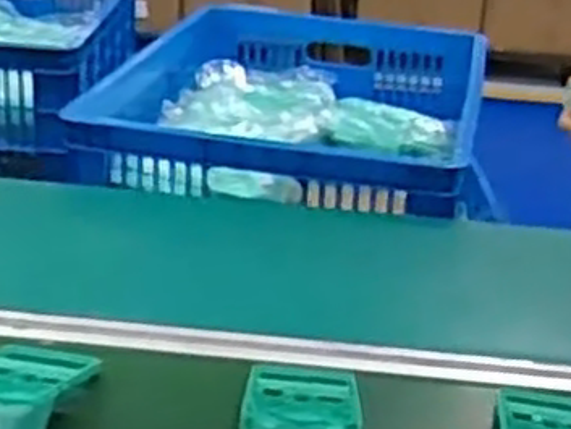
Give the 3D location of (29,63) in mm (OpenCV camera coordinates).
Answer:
(-398, -233, 1743)

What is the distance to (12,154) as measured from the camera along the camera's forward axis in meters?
1.743

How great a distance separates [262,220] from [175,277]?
0.171m

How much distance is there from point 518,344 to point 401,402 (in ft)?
0.743

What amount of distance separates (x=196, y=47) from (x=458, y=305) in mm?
851

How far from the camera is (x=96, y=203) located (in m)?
1.577

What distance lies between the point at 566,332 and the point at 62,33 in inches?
56.96

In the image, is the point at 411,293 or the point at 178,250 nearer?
the point at 411,293

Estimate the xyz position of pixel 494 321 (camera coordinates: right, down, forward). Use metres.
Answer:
(0.230, 0.118, 1.213)

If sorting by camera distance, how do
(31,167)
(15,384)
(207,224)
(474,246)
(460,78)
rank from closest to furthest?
(15,384) → (474,246) → (207,224) → (31,167) → (460,78)

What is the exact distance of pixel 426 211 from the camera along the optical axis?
132.0 cm

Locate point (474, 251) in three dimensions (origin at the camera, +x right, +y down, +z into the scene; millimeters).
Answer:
(216, 43, 1260)

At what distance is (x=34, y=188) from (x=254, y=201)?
1.300 ft

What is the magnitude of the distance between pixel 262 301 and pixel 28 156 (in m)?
0.518

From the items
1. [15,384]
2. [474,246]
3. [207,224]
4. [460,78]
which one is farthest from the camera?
[460,78]

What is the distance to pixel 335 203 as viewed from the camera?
4.481 feet

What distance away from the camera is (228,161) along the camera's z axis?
1.373 m

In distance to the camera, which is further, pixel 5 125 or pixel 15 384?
pixel 5 125

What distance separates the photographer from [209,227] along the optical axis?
146.6 cm

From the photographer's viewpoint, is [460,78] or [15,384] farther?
[460,78]

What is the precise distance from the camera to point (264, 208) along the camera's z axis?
1413mm

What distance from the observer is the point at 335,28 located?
2.041 meters

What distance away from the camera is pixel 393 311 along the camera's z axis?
1.323 meters
